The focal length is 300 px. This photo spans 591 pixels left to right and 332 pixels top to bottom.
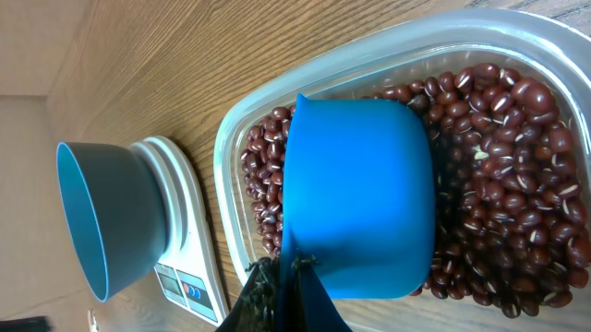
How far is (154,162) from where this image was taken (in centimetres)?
30.7

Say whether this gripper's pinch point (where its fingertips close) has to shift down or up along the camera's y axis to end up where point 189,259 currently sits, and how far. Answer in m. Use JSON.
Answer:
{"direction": "down", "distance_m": 0.070}

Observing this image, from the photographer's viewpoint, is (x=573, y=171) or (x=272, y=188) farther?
(x=272, y=188)

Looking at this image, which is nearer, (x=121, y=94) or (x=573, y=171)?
(x=573, y=171)

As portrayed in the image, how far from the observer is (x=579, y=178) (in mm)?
87

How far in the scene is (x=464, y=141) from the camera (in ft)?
0.351

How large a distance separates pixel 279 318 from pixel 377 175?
0.166ft

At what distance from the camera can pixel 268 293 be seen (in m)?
0.069

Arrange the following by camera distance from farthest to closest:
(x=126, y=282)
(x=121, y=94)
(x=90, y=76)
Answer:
(x=90, y=76), (x=121, y=94), (x=126, y=282)

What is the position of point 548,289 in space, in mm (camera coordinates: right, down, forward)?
(83, 41, 97)

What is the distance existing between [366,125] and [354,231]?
0.114 ft

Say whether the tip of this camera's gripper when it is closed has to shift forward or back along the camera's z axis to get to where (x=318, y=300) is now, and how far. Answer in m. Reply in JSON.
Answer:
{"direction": "back", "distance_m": 0.029}

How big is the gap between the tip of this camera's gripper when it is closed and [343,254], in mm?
18

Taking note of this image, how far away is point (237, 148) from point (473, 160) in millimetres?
107

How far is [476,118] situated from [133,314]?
702mm

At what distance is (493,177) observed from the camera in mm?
102

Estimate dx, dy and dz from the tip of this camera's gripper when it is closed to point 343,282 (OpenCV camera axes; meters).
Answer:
(0.016, 0.003, 0.001)

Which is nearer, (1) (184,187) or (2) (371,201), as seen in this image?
(2) (371,201)

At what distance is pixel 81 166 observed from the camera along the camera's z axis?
0.835 feet

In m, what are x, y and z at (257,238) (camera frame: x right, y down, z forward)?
(-0.021, 0.042, 0.172)

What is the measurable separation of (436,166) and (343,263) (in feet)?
0.178

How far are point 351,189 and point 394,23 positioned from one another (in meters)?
0.111

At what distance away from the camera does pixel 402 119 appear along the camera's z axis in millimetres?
102

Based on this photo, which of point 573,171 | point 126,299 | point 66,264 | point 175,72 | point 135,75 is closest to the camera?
point 573,171

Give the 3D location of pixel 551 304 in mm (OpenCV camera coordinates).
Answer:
(84, 45, 96)

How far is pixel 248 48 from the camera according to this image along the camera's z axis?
0.781 ft

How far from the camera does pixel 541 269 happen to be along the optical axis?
98mm
